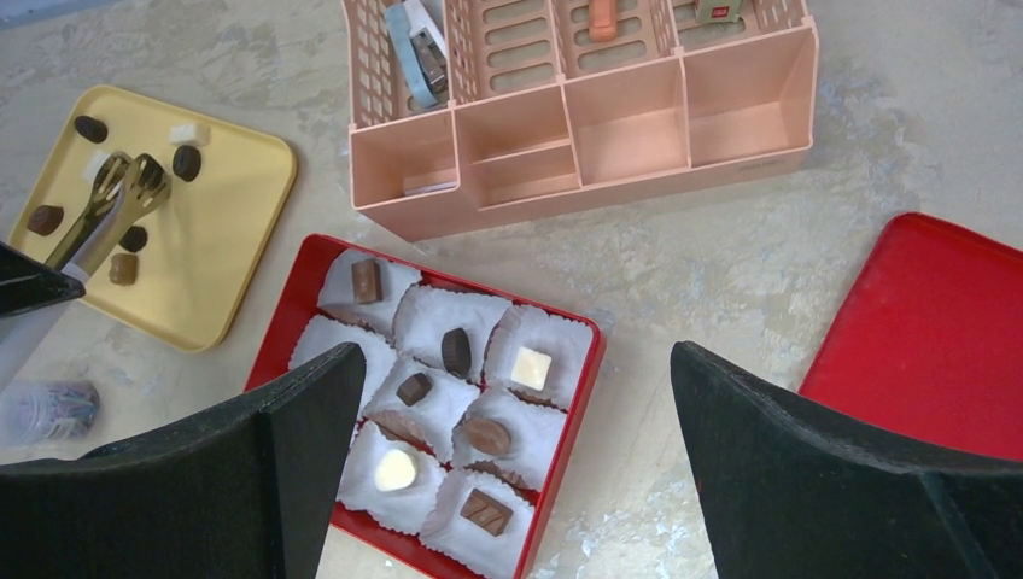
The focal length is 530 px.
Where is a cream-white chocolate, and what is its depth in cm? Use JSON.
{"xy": [396, 467], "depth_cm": 40.8}
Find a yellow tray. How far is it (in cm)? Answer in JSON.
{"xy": [211, 228], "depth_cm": 51.3}
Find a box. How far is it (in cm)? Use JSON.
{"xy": [321, 247], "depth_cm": 43.1}
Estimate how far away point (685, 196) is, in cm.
41.5
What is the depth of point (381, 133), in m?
0.397
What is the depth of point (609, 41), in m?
0.450
